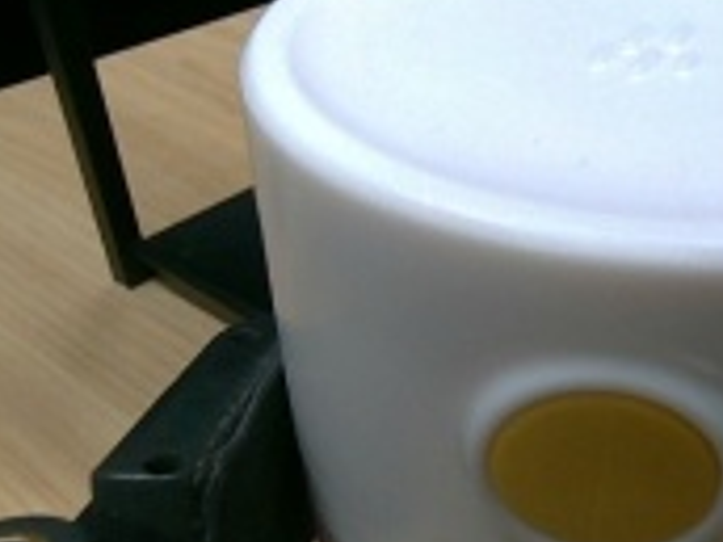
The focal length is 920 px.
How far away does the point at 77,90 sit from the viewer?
27.7 cm

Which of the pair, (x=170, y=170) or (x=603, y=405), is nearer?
(x=603, y=405)

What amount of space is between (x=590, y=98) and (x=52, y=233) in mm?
317

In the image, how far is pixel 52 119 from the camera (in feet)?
1.440

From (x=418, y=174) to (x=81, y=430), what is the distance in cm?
22.4

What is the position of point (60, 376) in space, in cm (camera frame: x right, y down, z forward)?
(-8.5, 3.1, 28.0)

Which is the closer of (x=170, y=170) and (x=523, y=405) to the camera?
(x=523, y=405)

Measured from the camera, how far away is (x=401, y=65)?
65 mm

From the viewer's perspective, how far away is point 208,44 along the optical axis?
50.8cm

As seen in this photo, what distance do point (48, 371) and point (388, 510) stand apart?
0.761ft

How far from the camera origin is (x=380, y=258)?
2.21 inches

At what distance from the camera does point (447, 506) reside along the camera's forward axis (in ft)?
0.209

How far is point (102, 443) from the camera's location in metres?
0.254

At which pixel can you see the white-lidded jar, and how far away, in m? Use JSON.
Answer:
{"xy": [657, 325], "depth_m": 0.050}

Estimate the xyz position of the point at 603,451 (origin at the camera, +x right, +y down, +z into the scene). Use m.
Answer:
(0.015, 0.011, 0.055)

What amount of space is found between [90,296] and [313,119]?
269mm

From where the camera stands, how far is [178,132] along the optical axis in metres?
0.413
